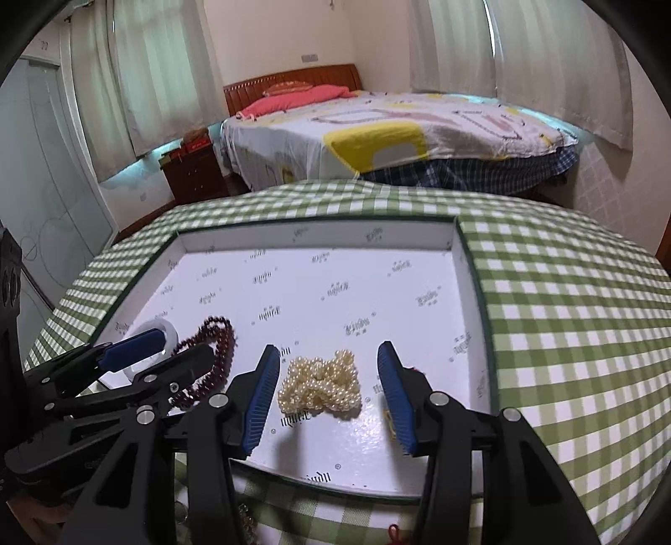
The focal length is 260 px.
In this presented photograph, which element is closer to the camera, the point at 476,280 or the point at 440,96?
the point at 476,280

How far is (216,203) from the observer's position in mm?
410

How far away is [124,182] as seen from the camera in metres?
1.67

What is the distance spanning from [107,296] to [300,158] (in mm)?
445

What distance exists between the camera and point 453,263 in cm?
20.7

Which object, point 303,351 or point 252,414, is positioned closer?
point 252,414

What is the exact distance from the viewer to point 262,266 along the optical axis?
0.827ft

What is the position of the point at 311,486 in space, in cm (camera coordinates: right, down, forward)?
(-0.6, 8.1, 8.2)

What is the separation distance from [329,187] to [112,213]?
2555 mm

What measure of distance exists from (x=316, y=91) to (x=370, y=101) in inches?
36.53

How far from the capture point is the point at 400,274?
21.0cm

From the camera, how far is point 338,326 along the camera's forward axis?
18.4 cm

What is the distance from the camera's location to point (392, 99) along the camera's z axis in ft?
3.55

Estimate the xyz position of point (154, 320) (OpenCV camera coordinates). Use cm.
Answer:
(-16.9, 3.2, 21.0)

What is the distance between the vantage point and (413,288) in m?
0.20

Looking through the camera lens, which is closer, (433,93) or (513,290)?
(513,290)

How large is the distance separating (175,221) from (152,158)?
6.864ft
